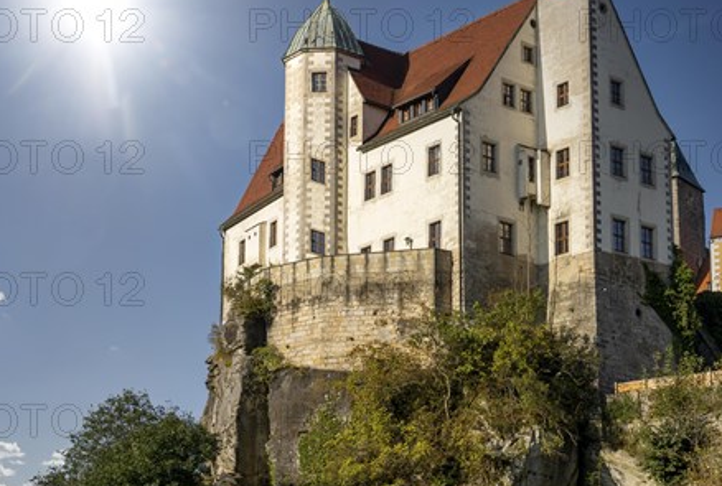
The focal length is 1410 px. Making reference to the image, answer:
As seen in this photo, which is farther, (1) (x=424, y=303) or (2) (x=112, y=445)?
(1) (x=424, y=303)

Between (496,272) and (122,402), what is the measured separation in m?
13.9

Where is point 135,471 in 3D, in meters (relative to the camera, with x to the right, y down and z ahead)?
(-5.93, 6.05, 37.53)

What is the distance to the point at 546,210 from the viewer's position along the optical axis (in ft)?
159

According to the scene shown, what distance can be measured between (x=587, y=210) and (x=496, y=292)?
4104mm

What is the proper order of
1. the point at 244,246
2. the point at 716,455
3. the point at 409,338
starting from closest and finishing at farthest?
the point at 716,455 → the point at 409,338 → the point at 244,246

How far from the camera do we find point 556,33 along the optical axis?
49797 millimetres

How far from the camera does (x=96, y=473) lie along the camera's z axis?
37.8m

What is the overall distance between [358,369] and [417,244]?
5376mm

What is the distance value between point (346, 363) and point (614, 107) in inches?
506

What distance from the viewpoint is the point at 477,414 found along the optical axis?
4221cm

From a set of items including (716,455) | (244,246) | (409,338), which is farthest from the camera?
(244,246)

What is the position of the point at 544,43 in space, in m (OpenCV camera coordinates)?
(6.59, -7.16, 50.10)

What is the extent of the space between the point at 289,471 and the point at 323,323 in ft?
17.8

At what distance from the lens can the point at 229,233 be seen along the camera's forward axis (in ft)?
198

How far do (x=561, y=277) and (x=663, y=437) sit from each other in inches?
311

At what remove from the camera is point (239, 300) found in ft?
164

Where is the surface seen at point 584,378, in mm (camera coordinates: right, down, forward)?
(7004, 4240, 43999)

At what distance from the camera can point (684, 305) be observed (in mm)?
47774

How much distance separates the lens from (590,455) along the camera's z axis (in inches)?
1691

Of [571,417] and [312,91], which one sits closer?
[571,417]

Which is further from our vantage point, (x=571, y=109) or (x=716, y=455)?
(x=571, y=109)

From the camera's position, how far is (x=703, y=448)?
39972 millimetres
